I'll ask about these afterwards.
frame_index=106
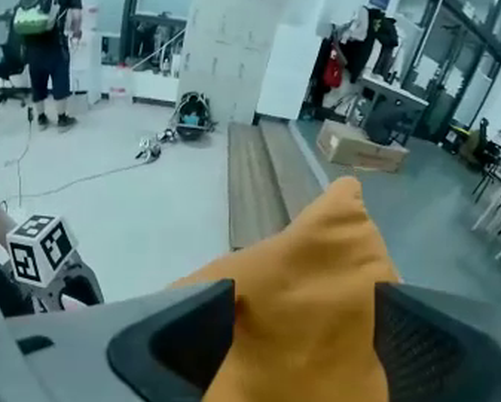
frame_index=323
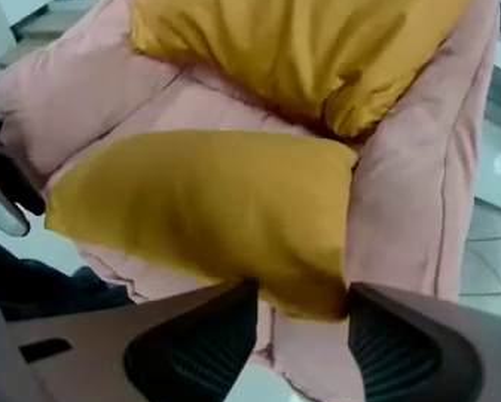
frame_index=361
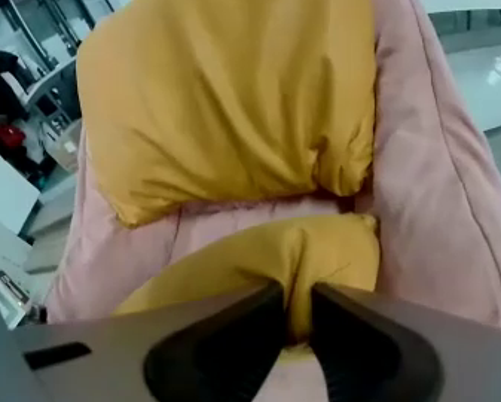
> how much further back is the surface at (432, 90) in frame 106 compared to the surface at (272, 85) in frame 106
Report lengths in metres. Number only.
0.64
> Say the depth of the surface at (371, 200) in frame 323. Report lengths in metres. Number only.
0.17
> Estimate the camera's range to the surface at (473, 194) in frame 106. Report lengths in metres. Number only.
2.01
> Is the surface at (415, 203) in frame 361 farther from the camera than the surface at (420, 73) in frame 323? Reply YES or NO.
NO
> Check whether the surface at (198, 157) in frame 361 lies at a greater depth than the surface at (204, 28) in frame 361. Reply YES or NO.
YES
